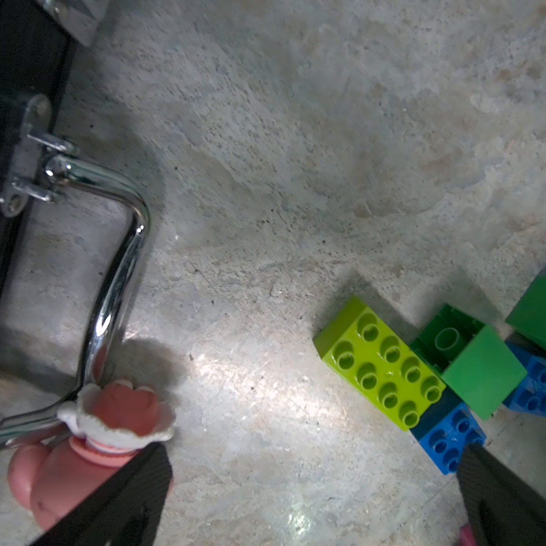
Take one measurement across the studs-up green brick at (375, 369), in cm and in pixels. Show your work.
Real size ≈ 2.9 cm
Edge pixels: (358, 389), (402, 341)
Apparent size = √((402 − 358)² + (389 − 341)²) = 65 px
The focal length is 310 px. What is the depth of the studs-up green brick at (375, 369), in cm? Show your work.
Depth = focal length × real size ÷ apparent size = 310 × 2.9 ÷ 65 = 13.8 cm
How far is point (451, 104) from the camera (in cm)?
14.6
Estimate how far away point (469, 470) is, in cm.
8.6
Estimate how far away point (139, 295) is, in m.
0.14
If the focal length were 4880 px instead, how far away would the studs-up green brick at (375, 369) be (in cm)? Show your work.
Depth = focal length × real size ÷ apparent size = 4880 × 2.9 ÷ 65 = 217.7 cm
